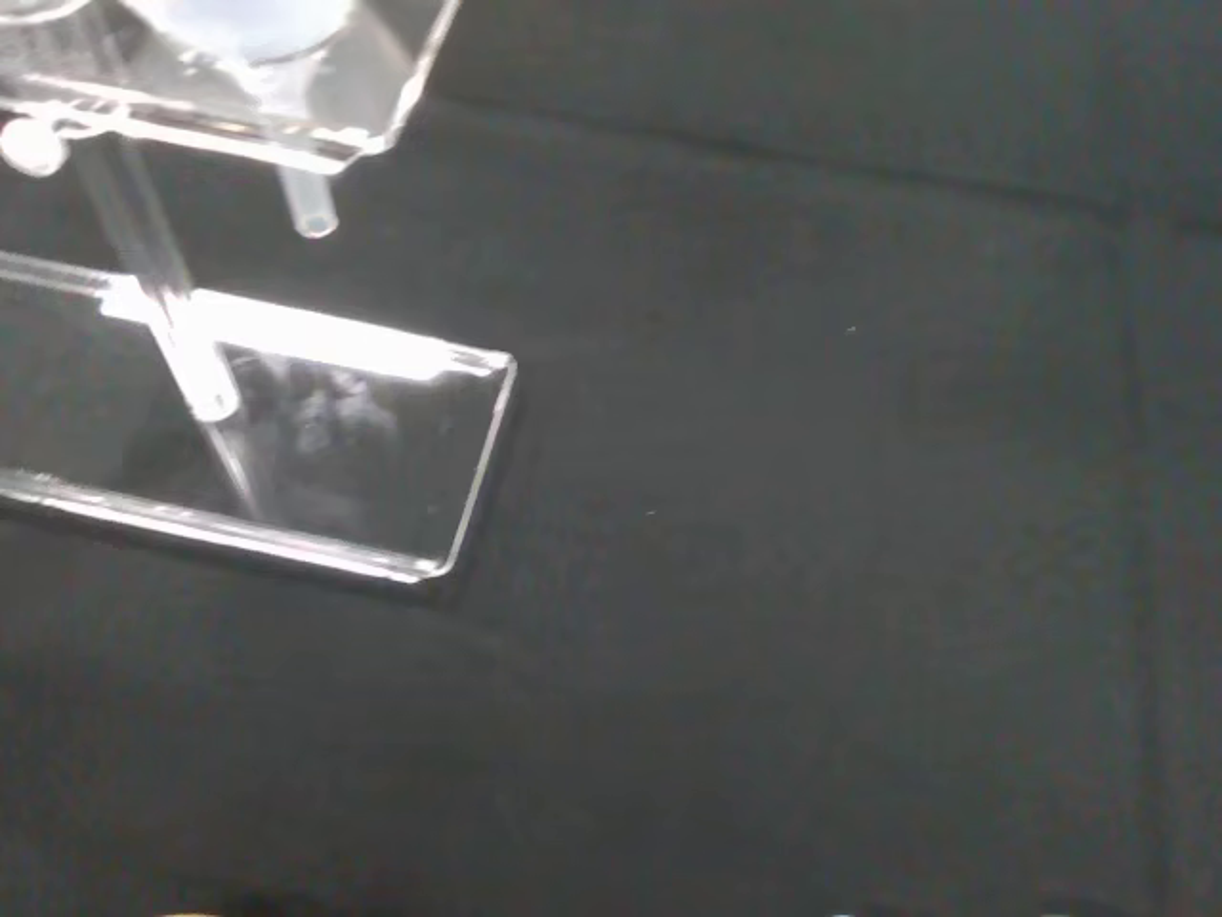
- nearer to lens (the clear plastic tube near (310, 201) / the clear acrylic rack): clear plastic tube
